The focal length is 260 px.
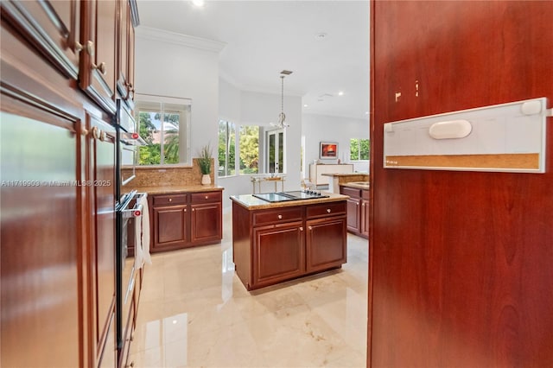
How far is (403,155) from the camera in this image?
1.08 meters

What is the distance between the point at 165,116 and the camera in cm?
432

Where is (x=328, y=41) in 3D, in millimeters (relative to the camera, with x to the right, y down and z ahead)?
(868, -2375, 4355)

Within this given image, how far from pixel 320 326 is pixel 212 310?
962 millimetres

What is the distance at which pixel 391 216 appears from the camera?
1.14m

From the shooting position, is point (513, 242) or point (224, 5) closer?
point (513, 242)

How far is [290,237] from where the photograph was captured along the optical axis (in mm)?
2791

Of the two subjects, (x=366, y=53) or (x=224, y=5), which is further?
(x=366, y=53)

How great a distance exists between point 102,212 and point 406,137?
4.11ft

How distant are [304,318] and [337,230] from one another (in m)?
1.12

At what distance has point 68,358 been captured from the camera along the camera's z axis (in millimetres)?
657

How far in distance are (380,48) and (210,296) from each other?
8.29ft

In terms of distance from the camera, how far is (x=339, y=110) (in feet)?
34.5

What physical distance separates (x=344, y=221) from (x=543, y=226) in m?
2.45

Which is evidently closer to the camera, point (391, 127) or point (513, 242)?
point (513, 242)

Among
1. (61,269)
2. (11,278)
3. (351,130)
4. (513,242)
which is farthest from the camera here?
(351,130)

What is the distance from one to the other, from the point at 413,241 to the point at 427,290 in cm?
19

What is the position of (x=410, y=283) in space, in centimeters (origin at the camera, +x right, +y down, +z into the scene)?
(55, 41, 107)

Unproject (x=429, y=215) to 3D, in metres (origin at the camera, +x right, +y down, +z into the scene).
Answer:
(0.57, 0.12, 0.98)

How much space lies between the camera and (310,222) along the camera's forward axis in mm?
2879

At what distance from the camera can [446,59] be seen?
2.96 feet

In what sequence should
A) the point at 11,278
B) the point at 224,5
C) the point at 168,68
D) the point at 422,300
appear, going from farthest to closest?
the point at 168,68
the point at 224,5
the point at 422,300
the point at 11,278

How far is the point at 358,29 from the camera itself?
398 centimetres
